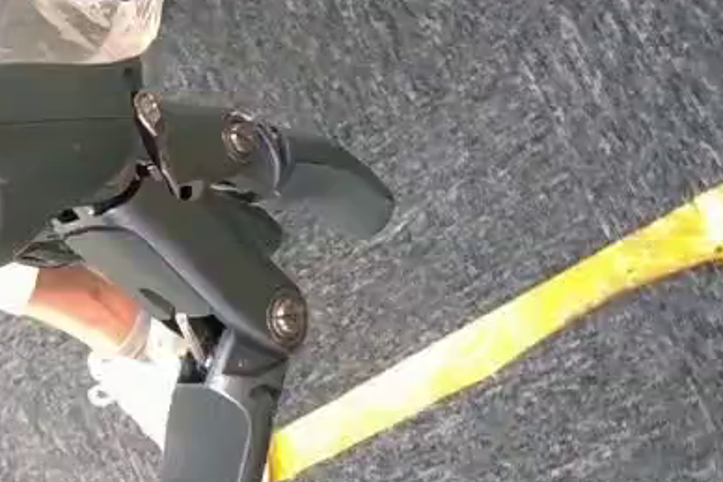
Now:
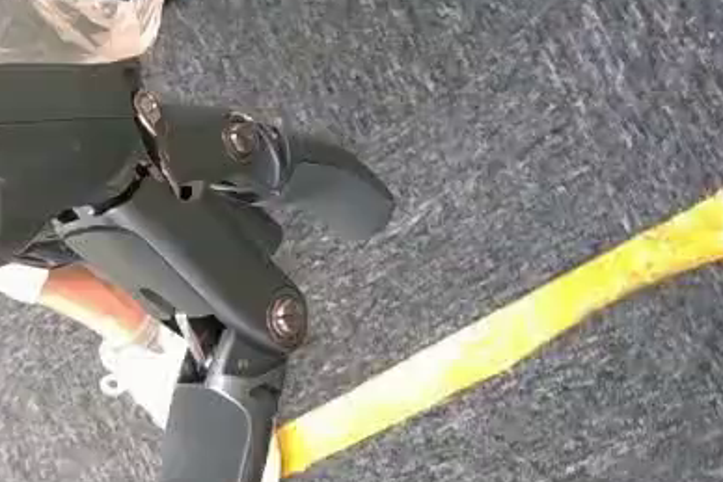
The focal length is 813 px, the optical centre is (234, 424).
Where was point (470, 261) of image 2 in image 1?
[454, 268]
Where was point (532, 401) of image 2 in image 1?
[517, 405]
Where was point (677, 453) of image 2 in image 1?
[660, 455]
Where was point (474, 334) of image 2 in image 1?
[459, 340]
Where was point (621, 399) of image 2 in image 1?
[605, 402]
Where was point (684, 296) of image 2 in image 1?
[665, 301]
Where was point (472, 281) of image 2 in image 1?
[456, 288]
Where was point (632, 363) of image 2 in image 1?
[615, 367]
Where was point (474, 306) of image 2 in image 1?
[458, 312]
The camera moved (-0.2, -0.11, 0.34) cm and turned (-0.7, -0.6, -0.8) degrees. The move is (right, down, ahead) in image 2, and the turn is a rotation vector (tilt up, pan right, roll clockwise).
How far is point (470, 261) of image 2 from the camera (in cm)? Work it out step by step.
Match in image 1: (454, 268)
Lens distortion: small
Corrected for the turn = (454, 268) rotated by (0.7, 0.6, 0.8) degrees = (466, 260)
Disparity in x = 466 − 470 = -4 px, too small to triangulate
Estimated depth ≈ 61.3 cm
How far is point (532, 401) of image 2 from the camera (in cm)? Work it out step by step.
Match in image 1: (517, 405)
Lens distortion: small
Corrected for the turn = (517, 405) rotated by (0.7, 0.6, 0.8) degrees = (527, 399)
Disparity in x = 527 − 532 = -5 px, too small to triangulate
Estimated depth ≈ 58.9 cm
